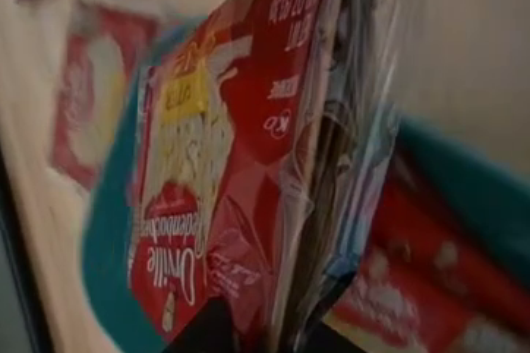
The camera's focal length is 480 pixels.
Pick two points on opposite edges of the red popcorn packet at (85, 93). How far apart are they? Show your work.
Actual size ~ 15.3 cm
Edge pixels: (56, 168), (120, 9)
Size in the image = sqrt((120 - 56)**2 + (168 - 9)**2) = 171 px
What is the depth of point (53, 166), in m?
0.452
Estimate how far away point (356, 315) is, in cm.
25.9
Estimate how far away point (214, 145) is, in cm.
11.9
